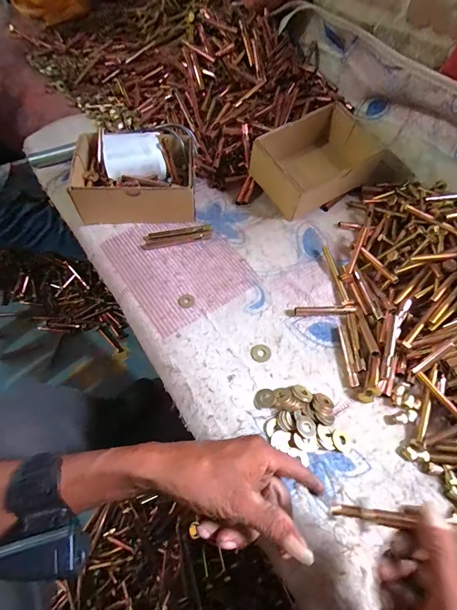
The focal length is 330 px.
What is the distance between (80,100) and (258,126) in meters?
0.417

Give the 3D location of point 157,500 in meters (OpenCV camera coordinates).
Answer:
(-0.147, 0.404, 0.686)

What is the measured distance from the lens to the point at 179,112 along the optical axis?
64.3 cm

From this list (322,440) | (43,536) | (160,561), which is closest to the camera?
(43,536)

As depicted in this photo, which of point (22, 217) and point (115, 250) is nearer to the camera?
point (115, 250)

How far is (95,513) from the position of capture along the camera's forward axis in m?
0.720

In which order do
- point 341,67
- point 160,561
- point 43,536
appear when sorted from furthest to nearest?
point 341,67, point 160,561, point 43,536

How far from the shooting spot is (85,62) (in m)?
0.768

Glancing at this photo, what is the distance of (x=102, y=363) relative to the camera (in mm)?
930

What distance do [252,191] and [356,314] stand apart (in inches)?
11.56

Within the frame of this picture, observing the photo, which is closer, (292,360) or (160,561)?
(292,360)

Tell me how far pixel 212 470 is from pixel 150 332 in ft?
0.734

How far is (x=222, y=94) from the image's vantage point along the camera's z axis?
636 mm

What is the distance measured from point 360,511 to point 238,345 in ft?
0.736

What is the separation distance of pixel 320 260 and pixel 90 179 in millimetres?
385

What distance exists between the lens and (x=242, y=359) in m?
0.427

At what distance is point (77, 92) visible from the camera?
73.1 centimetres

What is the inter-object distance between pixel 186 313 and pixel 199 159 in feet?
1.049

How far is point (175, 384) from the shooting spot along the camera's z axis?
41.0 cm

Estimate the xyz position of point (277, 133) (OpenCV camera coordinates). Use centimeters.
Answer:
(8.2, -28.8, 55.5)

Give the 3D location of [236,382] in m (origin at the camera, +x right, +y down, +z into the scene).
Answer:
(0.010, 0.094, 0.406)

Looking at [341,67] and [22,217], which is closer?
[341,67]

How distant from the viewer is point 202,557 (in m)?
0.565
